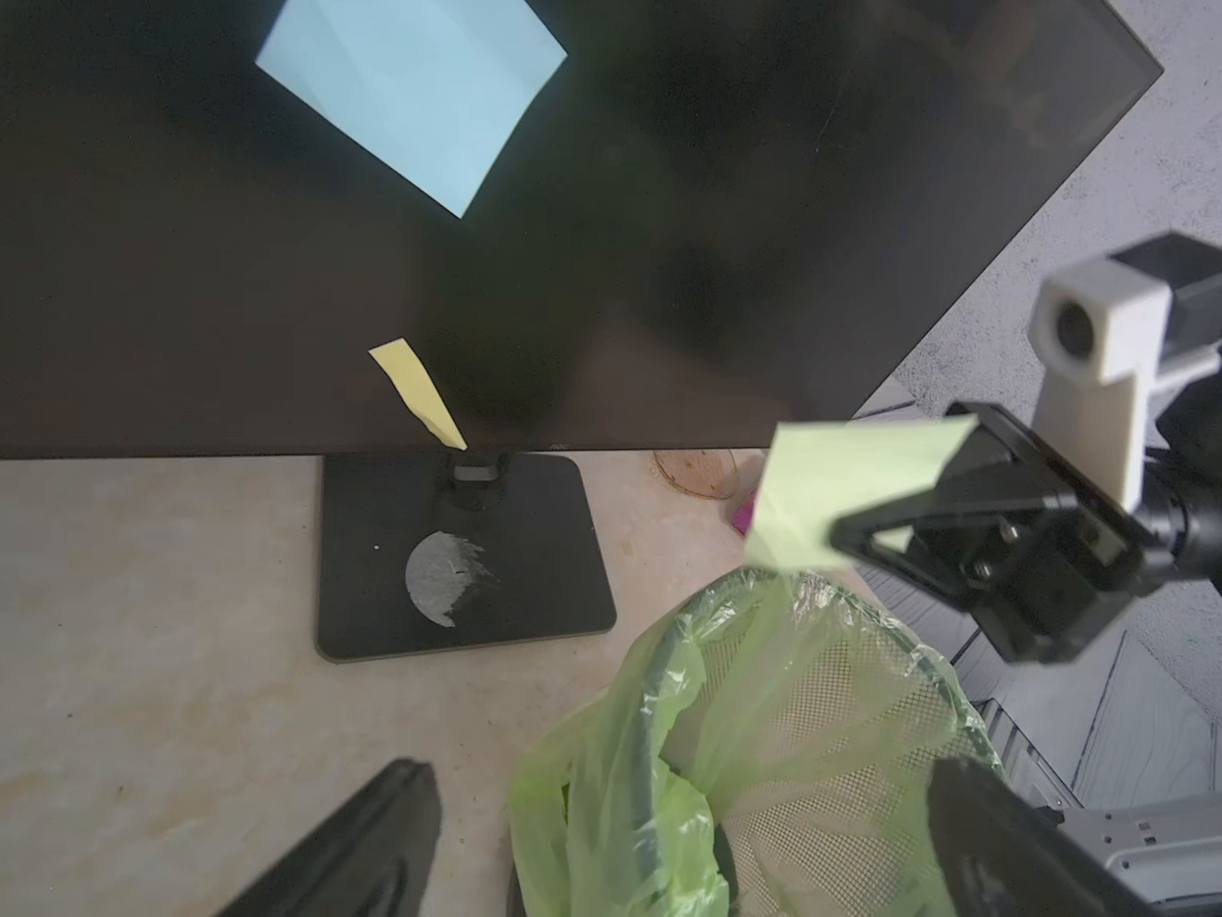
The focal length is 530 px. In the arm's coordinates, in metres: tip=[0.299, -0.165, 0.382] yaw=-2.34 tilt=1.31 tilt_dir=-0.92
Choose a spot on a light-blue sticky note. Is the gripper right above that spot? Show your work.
Light-blue sticky note: pixel (413, 86)
Where the gripper would land: below the image
Gap right in the image ≈ -0.111 m
Gap up in the image ≈ 0.205 m
Image right, in the arm's axes = (cos(yaw), sin(yaw)) = (cos(-2.34), sin(-2.34)) = (-0.696, -0.718)
Image up, in the arm's axes = (-sin(yaw), cos(yaw)) = (0.718, -0.696)
Move = gap right × image right + gap up × image up = -0.111 × (-0.696, -0.718) + 0.205 × (0.718, -0.696) = (0.224, -0.063) m
Target = tip + move = (0.299, -0.165) + (0.224, -0.063) = (0.523, -0.228) m
Distance to move = √(0.224² + (-0.063)²) = 0.233 m
Lined up (within 0.02 m)? 0.233 ≥ 0.02, so no
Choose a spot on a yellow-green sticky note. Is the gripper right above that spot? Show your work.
Yellow-green sticky note: pixel (843, 488)
Where the gripper would land: below the image
Gap right in the image ≈ 0.087 m
Gap up in the image ≈ 0.109 m
Image right, in the arm's axes = (cos(yaw), sin(yaw)) = (cos(-2.34), sin(-2.34)) = (-0.696, -0.718)
Image up, in the arm's axes = (-sin(yaw), cos(yaw)) = (0.718, -0.696)
Move = gap right × image right + gap up × image up = 0.087 × (-0.696, -0.718) + 0.109 × (0.718, -0.696) = (0.018, -0.138) m
Target = tip + move = (0.299, -0.165) + (0.018, -0.138) = (0.317, -0.303) m
Distance to move = √(0.018² + (-0.138)²) = 0.139 m
Lined up (within 0.02 m)? 0.139 ≥ 0.02, so no
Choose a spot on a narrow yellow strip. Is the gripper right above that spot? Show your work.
Narrow yellow strip: pixel (417, 390)
Where the gripper would land: below the image
Gap right in the image ≈ -0.086 m
Gap up in the image ≈ 0.220 m
Image right, in the arm's axes = (cos(yaw), sin(yaw)) = (cos(-2.34), sin(-2.34)) = (-0.696, -0.718)
Image up, in the arm's axes = (-sin(yaw), cos(yaw)) = (0.718, -0.696)
Move = gap right × image right + gap up × image up = -0.086 × (-0.696, -0.718) + 0.220 × (0.718, -0.696) = (0.218, -0.091) m
Target = tip + move = (0.299, -0.165) + (0.218, -0.091) = (0.517, -0.256) m
Distance to move = √(0.218² + (-0.091)²) = 0.236 m
Lined up (within 0.02 m)? 0.236 ≥ 0.02, so no
